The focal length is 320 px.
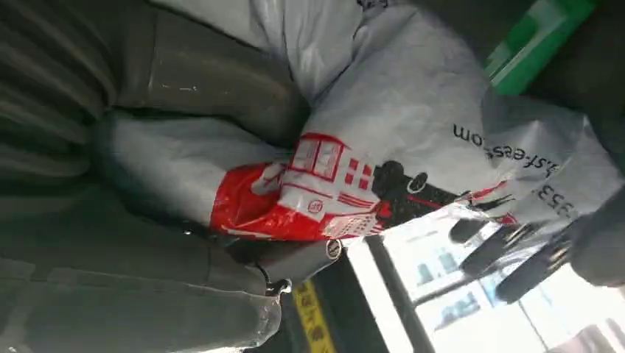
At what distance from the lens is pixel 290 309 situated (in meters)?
0.330

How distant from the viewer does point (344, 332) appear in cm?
33.0

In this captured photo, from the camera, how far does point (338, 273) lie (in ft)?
1.184

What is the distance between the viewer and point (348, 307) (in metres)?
0.345

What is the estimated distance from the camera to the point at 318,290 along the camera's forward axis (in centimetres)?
34.7
